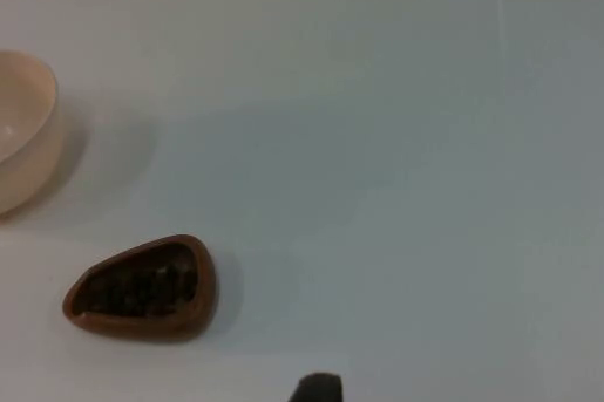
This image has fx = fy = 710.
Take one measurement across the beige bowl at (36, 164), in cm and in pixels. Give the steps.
Physical span ≈ 11.2 cm
Edge pixels: (31, 55), (31, 196)
Apparent span = 196 − 55 = 141 px
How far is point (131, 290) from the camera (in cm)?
46.4
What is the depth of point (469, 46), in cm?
63.3
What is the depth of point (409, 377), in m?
0.43
